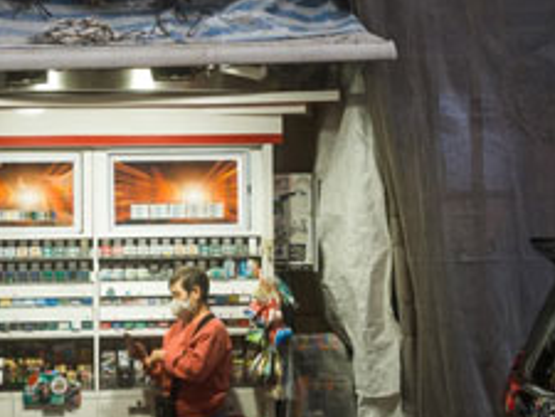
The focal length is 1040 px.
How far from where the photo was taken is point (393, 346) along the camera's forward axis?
6561 mm

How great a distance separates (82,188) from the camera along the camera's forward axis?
7.10 metres

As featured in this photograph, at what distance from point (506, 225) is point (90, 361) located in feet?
9.66

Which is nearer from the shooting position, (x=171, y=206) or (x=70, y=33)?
(x=70, y=33)

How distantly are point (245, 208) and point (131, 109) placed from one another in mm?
1059

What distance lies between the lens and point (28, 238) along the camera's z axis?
707 centimetres

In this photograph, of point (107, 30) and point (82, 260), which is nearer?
point (107, 30)

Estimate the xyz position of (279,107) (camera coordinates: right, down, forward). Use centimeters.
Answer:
(1, -69, 714)

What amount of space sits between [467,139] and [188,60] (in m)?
1.73

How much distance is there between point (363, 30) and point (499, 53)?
83cm

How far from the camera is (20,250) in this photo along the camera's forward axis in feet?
23.2

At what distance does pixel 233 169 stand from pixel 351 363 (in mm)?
1533

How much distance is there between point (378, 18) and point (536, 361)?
2545 millimetres

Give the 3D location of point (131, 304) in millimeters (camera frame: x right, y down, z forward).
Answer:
(-1023, 671, 7262)

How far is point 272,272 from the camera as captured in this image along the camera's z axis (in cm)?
724

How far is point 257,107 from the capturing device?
719 centimetres

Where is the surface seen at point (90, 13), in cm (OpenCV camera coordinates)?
(-113, -118, 614)

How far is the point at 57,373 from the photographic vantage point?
7.04 meters

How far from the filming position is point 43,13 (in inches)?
240

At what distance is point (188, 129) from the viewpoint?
281 inches
